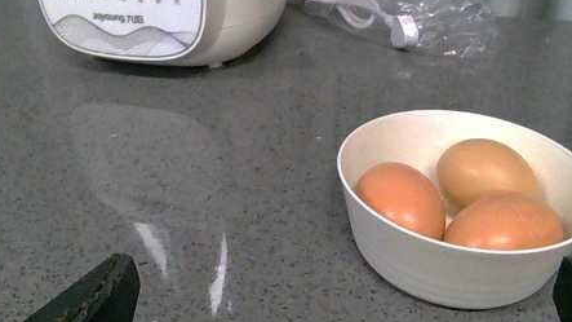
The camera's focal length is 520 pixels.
1. Tell me the distance from the viewpoint to the bowl at (469, 257). No need to be exact. Say it as you would aloud.
Twenty centimetres.
2. Does the bowl at (469, 257) appear on the left or right relative to the tool tip?
Right.
